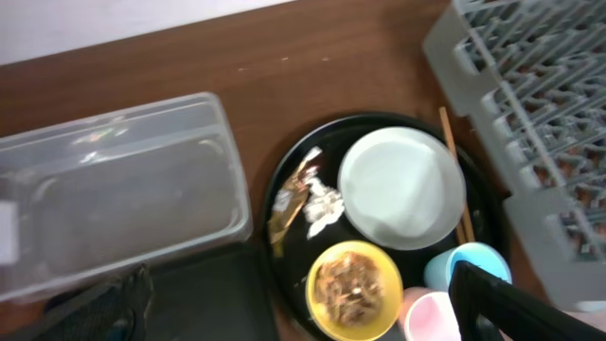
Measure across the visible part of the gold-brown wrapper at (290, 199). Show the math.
Physical size ~ 14.8 cm
Opposite edges: (271, 243), (313, 147)
Size in the image = sqrt((313 - 271)**2 + (243 - 147)**2) = 105 px
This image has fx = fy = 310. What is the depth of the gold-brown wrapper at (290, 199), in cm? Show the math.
Distance from the camera = focal length * physical size / size in the image = 310 * 14.8 / 105 = 43.7 cm
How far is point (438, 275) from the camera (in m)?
0.38
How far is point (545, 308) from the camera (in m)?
0.06
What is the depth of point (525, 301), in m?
0.07
